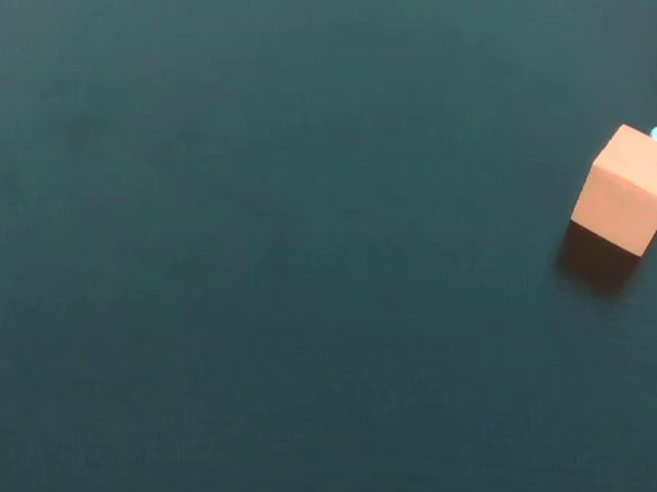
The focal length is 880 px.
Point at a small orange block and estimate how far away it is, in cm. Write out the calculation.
Position in the image: (637, 175)
Endpoints: (603, 238), (654, 140)
Apparent size = √((654 - 603)² + (238 - 140)²) = 110 px
True size ≈ 5.2 cm
Distance = focal length × true size / apparent size = 880 × 5.2 / 110 = 41.6 cm
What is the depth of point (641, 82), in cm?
53.0
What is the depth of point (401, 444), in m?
0.314
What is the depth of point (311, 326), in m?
0.345
